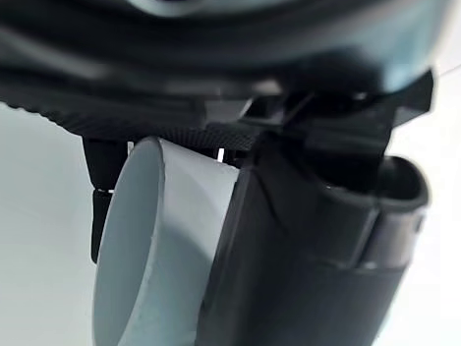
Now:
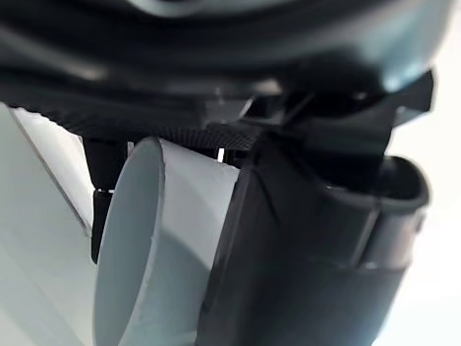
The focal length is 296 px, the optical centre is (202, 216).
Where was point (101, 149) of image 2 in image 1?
on the gripper
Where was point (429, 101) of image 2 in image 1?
on the gripper
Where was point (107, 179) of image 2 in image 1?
on the gripper
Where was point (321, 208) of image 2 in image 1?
on the gripper
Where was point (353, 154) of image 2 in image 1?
on the gripper
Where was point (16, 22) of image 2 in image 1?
on the gripper
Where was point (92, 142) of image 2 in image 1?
on the gripper
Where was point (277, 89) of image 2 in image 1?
on the gripper
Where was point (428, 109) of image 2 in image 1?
on the gripper
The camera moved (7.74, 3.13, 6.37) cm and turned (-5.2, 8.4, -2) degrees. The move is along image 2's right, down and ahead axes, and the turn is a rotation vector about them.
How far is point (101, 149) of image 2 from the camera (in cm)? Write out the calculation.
Match in image 1: it moves with the camera, so can't triangulate
Depth by eye ≈ 13.8 cm
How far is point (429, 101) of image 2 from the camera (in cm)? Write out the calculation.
Match in image 1: it moves with the camera, so can't triangulate
Depth by eye ≈ 5.7 cm
